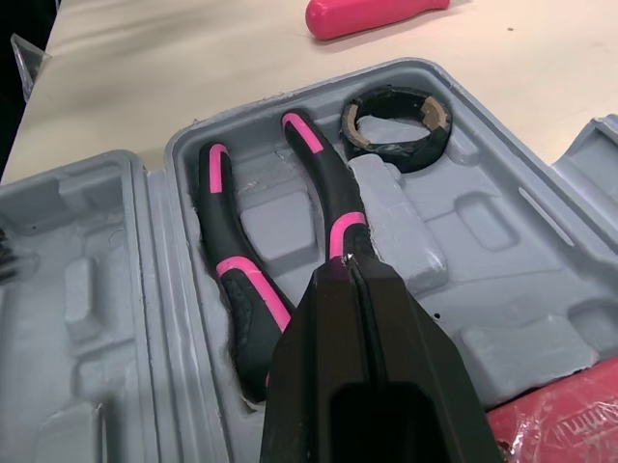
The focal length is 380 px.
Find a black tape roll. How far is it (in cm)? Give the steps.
Pixel: (387, 101)
Endpoints: (343, 113), (447, 140)
Apparent size = √((447 - 343)² + (140 - 113)²) = 107 px
True size ≈ 4.4 cm
Depth = focal length · true size / apparent size = 380 · 4.4 / 107 = 15.6 cm
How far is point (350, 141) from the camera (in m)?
0.15
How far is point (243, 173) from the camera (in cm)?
16.2
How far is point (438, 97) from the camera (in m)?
0.16
